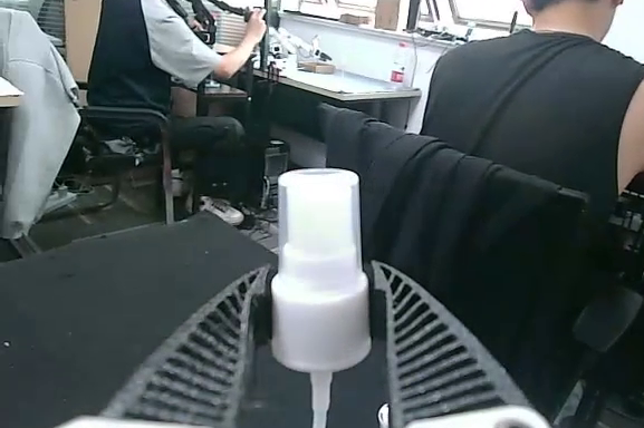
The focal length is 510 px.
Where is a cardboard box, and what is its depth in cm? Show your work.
Location: (393, 9)
Edge pixels: (375, 11), (407, 13)
Size in the image = √((407 - 375)² + (13 - 11)²) = 32 px
Actual size ≈ 15.8 cm
Distance = focal length · actual size / size in the image = 510 · 15.8 / 32 = 251.8 cm
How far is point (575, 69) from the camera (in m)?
0.671
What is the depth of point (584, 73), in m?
0.664
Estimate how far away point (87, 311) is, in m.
0.499
